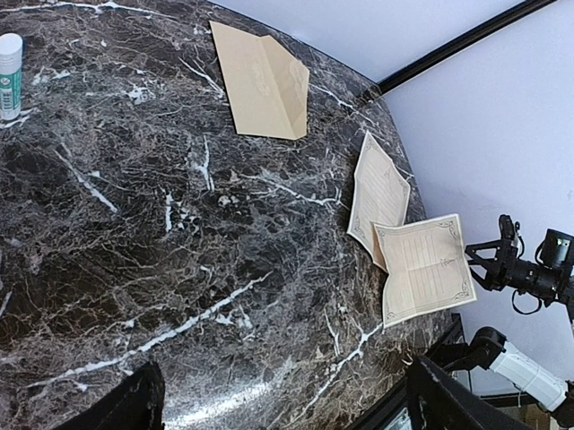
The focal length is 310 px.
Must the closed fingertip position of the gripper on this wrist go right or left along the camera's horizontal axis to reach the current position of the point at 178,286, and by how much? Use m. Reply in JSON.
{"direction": "left", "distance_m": 0.097}

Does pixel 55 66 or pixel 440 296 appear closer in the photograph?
pixel 55 66

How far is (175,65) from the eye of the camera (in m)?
0.350

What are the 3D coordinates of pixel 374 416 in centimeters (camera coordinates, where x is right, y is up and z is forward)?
(14.8, -31.1, 39.4)

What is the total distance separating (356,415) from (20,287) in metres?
0.435

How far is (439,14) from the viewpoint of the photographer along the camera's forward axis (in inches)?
23.10

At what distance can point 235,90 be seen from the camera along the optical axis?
1.329ft

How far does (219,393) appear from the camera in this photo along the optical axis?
263 mm

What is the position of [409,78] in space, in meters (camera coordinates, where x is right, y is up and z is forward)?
(0.403, 0.428, 0.832)

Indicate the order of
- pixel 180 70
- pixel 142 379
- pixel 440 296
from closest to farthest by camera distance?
pixel 142 379
pixel 180 70
pixel 440 296

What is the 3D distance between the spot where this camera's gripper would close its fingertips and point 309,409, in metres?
0.296

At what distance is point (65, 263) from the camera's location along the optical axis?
0.693 ft

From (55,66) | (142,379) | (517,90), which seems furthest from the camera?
(517,90)

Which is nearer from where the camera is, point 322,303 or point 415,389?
point 415,389

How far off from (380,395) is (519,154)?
667 mm

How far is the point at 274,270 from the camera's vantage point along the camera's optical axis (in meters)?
0.359

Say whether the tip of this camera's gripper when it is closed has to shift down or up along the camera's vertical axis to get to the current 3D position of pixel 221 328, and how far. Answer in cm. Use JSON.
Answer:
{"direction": "down", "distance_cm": 5.7}

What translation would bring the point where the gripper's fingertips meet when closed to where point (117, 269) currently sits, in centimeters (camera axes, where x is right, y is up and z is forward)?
(-14.3, 0.8, 14.9)

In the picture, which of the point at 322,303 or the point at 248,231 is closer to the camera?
the point at 248,231

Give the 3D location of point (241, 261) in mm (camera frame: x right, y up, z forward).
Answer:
(-41, -49, 332)

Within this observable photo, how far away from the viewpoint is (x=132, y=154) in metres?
0.281

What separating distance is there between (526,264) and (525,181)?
0.300m

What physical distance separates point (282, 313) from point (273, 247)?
3.13 inches

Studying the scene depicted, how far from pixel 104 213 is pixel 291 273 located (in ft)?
0.744

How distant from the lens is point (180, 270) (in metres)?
0.282

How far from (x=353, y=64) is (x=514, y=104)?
458 mm

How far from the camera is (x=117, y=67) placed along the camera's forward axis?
292 millimetres
